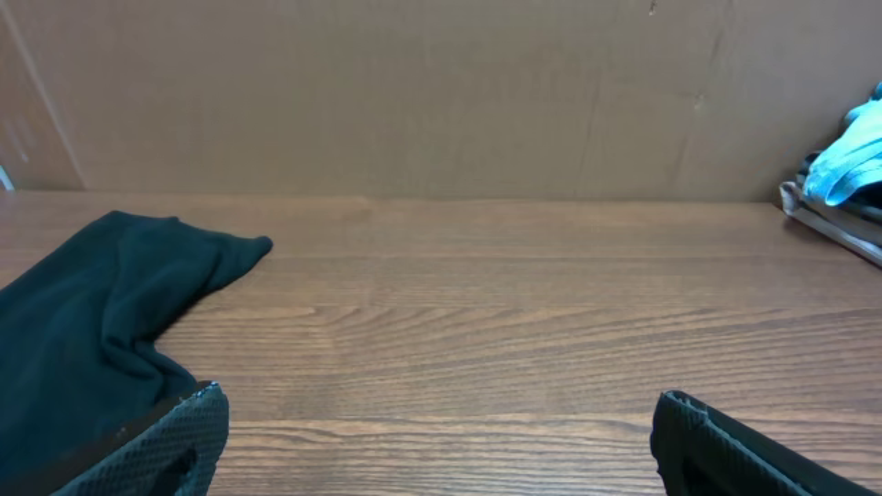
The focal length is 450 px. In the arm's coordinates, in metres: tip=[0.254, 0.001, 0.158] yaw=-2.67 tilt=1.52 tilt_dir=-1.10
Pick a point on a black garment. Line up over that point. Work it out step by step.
Black garment: at (93, 303)
Spot straight below the gripper: below the image
Error right in the image ≈ -0.265 m
Error up in the image ≈ 0.215 m
Image right, in the arm's axes = (cos(yaw), sin(yaw)) = (cos(-2.67), sin(-2.67)) = (-0.891, -0.454)
Image up, in the arm's axes = (-sin(yaw), cos(yaw)) = (0.454, -0.891)
Move = error right × image right + error up × image up = -0.265 × (-0.891, -0.454) + 0.215 × (0.454, -0.891) = (0.334, -0.071) m
Target = tip + move = (0.254, 0.001) + (0.334, -0.071) = (0.588, -0.070) m
Distance to move = √(0.334² + (-0.071)²) = 0.341 m
Lined up to begin with (within 0.02 m)? 0.341 ≥ 0.02, so no
